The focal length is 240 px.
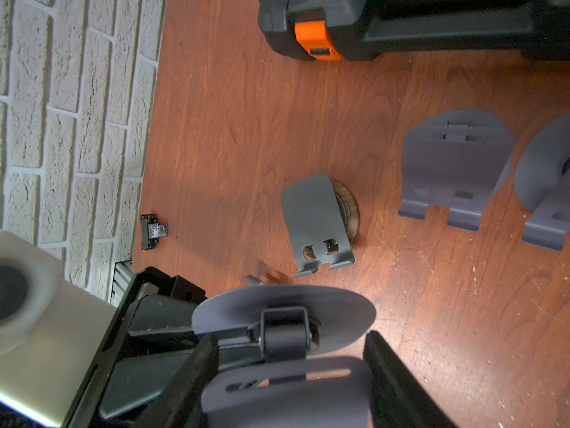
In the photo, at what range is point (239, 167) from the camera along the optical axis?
0.374m

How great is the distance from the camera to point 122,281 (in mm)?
638

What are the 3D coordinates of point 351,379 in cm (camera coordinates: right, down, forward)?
(2.2, 5.0, 7.8)

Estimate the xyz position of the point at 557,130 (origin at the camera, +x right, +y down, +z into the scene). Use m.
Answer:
(0.208, -0.059, 0.175)

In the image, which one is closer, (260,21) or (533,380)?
(533,380)

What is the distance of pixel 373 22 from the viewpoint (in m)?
0.203

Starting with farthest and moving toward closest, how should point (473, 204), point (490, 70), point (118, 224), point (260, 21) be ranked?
point (118, 224), point (260, 21), point (490, 70), point (473, 204)

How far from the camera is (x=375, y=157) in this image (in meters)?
0.254

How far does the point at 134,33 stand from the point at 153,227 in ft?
1.310

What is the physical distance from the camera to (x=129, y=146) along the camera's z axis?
1.916 ft

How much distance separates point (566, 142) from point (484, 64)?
8.5 centimetres

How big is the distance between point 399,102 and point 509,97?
0.086 meters

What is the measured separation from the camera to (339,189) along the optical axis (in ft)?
0.899

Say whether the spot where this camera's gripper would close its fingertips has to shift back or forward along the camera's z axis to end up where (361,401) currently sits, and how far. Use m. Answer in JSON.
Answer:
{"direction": "back", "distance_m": 0.021}

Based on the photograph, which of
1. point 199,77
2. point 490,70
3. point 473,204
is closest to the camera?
point 473,204

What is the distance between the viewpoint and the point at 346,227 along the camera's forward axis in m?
0.259

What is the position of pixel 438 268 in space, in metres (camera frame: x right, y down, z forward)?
(0.145, 0.048, 0.223)

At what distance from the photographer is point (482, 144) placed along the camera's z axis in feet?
0.444

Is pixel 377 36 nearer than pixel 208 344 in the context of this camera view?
No

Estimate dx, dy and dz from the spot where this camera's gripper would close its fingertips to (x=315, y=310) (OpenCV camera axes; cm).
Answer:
(0.9, -1.2, 0.4)

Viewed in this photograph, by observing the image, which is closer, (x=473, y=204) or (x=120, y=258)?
(x=473, y=204)

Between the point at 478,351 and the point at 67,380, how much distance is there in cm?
28.9

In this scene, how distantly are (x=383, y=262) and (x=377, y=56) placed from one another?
0.653ft

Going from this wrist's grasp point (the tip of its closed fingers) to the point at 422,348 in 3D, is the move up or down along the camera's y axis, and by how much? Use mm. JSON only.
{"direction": "down", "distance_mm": 73}

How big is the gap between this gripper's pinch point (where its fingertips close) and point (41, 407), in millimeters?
113

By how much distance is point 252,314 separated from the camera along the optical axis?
9.7 cm
